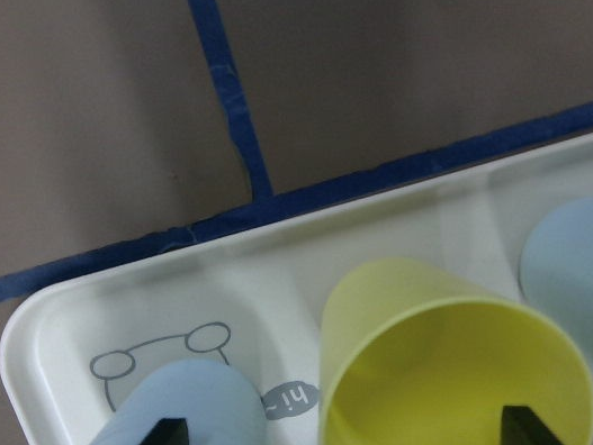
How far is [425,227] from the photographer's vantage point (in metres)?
0.212

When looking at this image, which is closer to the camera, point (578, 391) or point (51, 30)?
point (578, 391)

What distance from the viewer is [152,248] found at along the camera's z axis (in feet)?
0.693

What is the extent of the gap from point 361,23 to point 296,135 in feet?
0.161

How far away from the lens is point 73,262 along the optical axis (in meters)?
0.210

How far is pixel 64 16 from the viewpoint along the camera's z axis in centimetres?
19.4

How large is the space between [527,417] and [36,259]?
0.601 feet

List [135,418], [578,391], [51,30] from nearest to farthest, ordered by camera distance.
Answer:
[578,391] < [135,418] < [51,30]

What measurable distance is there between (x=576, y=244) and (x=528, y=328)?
0.135 feet

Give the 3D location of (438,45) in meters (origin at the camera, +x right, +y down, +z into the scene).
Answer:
(0.055, -0.069, 0.204)

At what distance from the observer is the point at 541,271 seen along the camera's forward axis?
0.632 feet

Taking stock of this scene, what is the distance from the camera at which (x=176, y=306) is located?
0.212 metres

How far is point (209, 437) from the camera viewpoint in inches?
5.95

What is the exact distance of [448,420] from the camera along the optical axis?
18.1 centimetres

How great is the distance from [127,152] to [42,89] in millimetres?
38

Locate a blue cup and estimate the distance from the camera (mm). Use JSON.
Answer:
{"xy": [217, 410], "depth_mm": 172}

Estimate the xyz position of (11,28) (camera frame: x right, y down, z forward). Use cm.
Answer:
(-10.5, -7.1, 19.3)

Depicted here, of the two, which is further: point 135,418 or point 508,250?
point 508,250
